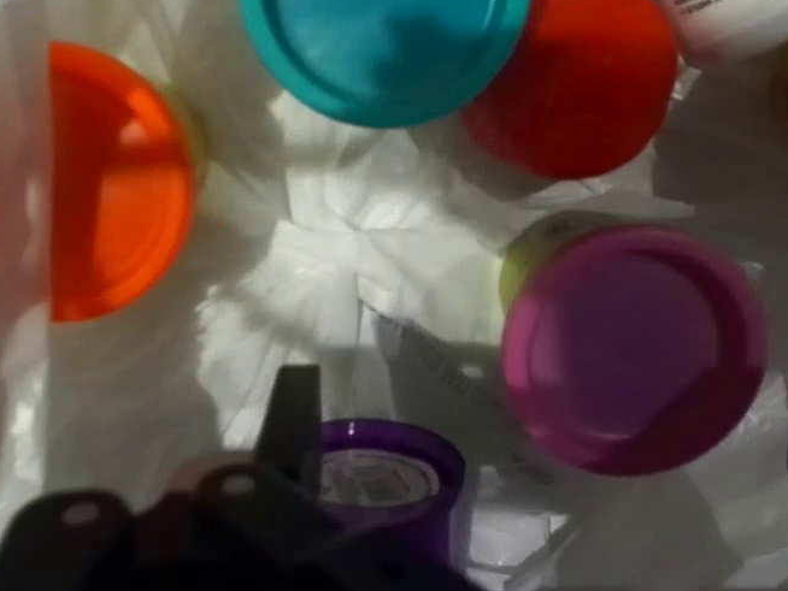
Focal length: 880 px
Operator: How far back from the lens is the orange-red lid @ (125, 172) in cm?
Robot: The orange-red lid @ (125, 172) is at a depth of 15.9 cm.
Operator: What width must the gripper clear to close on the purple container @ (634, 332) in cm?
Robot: The span of the purple container @ (634, 332) from edge to edge is 5.2 cm.
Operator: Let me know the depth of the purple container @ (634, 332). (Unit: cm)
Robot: The camera is separated from the purple container @ (634, 332) by 17.7 cm.
